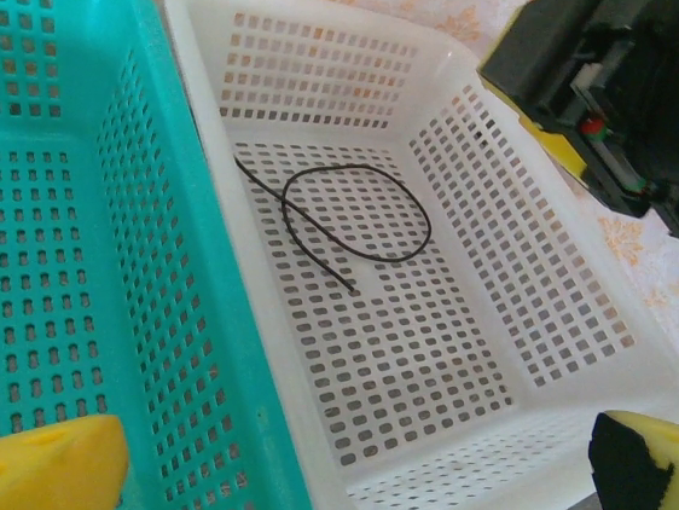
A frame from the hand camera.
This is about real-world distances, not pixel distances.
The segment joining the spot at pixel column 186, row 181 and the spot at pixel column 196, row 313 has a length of 2.3 inches.
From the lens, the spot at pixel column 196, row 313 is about 7.9 inches away.
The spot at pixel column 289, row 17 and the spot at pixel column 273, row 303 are 9.5 inches apart.
